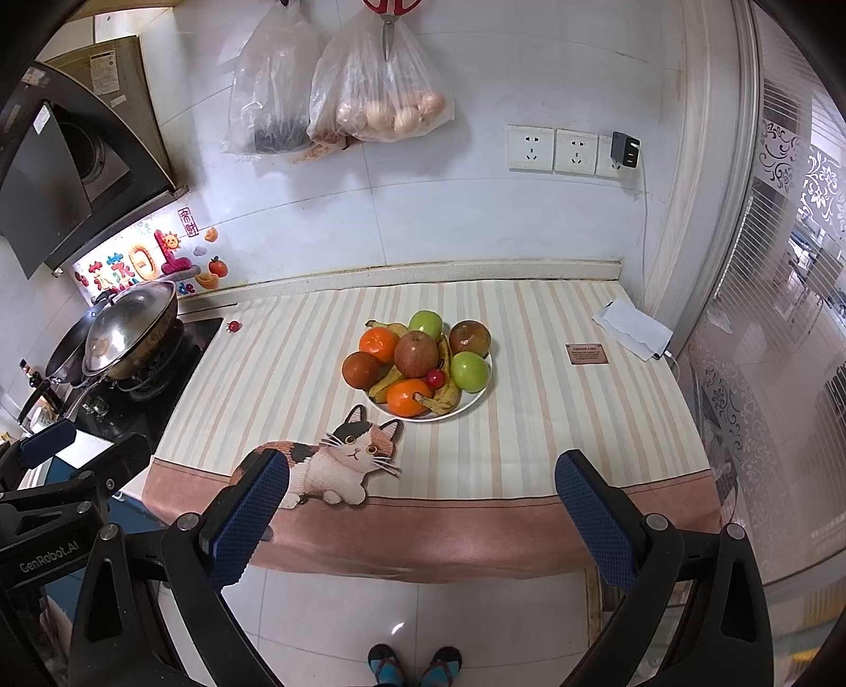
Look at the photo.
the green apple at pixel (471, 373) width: 62 mm
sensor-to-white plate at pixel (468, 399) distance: 475 mm
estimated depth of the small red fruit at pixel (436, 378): 464 mm
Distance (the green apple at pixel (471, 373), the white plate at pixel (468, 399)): 46 mm
